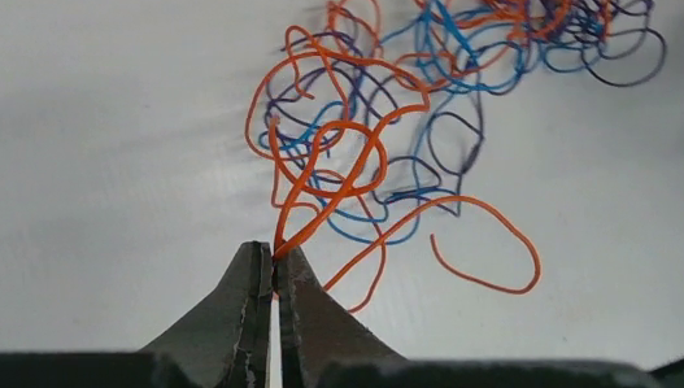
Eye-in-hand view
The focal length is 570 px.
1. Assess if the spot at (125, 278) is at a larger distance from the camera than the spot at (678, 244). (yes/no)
No.
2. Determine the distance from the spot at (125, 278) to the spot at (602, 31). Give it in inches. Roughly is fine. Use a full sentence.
The distance of the spot at (125, 278) from the spot at (602, 31) is about 13in.
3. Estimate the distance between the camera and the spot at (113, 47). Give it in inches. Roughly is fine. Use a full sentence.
From the viewpoint of this photo, the spot at (113, 47) is 11in away.
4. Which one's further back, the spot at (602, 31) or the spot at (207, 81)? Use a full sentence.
As for the spot at (602, 31) and the spot at (207, 81), the farther away is the spot at (602, 31).
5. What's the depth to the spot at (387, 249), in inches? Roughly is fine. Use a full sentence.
From where the picture was taken, the spot at (387, 249) is about 13in away.
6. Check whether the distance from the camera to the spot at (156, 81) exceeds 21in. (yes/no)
No.
